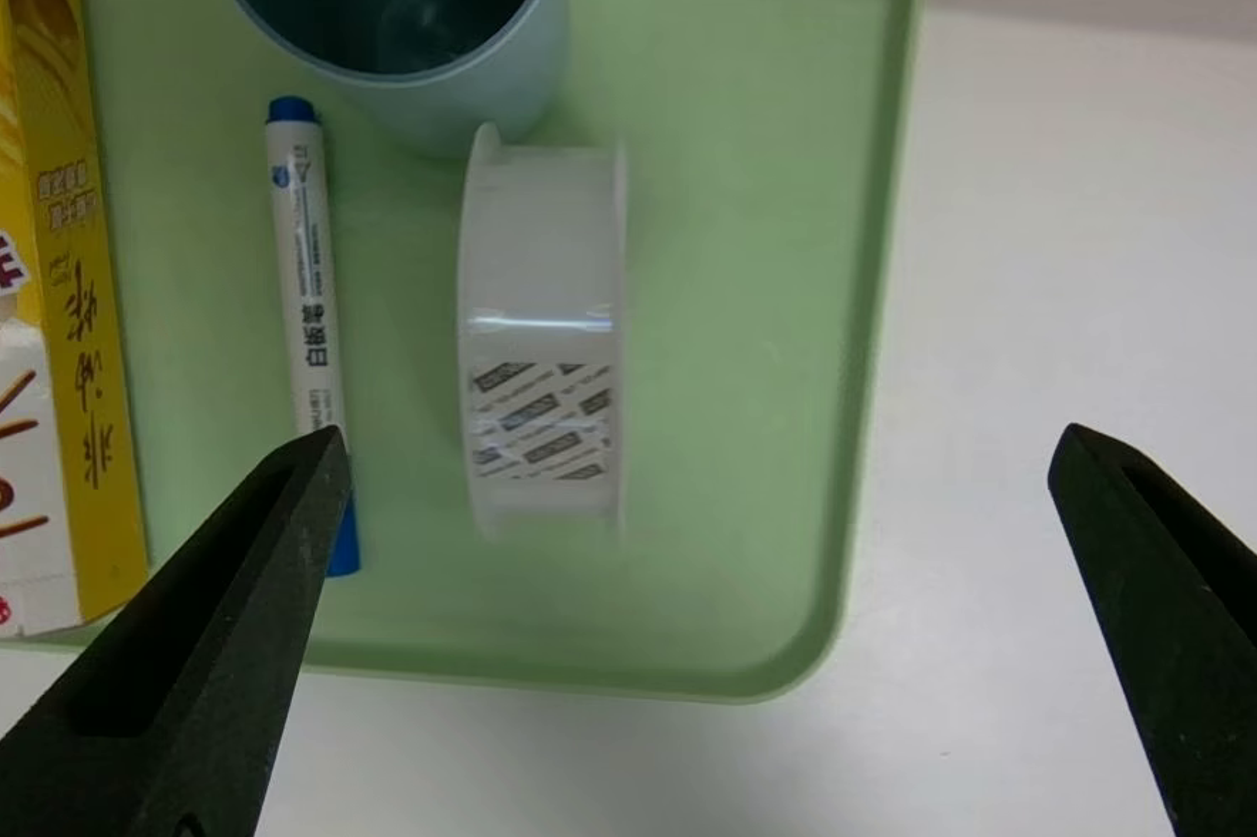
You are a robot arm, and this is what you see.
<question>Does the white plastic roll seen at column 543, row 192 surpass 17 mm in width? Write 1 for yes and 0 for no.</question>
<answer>1</answer>
